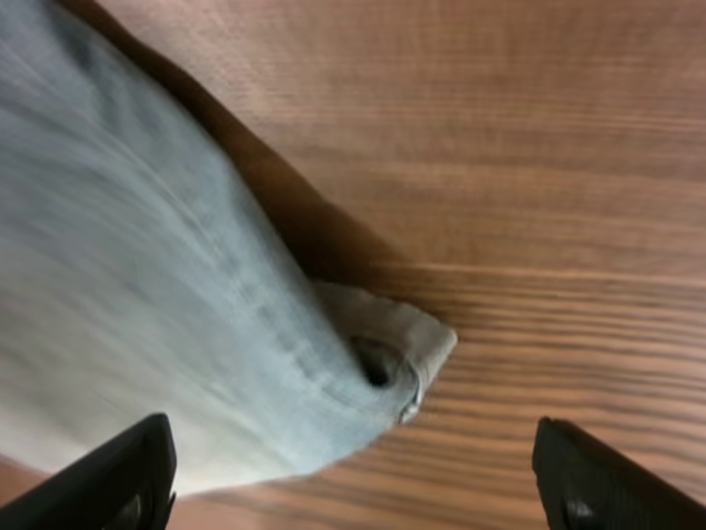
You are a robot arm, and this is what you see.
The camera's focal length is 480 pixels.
camera proximity pixel (361, 352) vs pixel (290, 496): Pixel (361, 352).
pixel (546, 198) depth: 0.154 m.
camera range to pixel (374, 240): 0.177 m.
pixel (431, 474) distance from pixel (361, 352): 0.080 m.
measured distance pixel (290, 496) to pixel (614, 214): 0.197 m.
pixel (480, 432) depth estimate: 0.194 m.
Euclidean distance pixel (480, 432) to pixel (546, 198): 0.099 m.
lens-to-pixel (431, 474) distance: 0.209 m.
